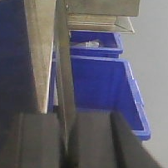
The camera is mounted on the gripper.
Looking at this photo, is the point at (93, 0) or the point at (14, 100) farther from where the picture was taken?

The point at (93, 0)

The point at (167, 46) and the point at (157, 96): which of them is farther from the lens?

The point at (167, 46)

dist the point at (167, 46) to the point at (14, 100)?

181.9 cm

For the point at (16, 88) and the point at (102, 163), whose distance to the camera is larger?

The point at (16, 88)

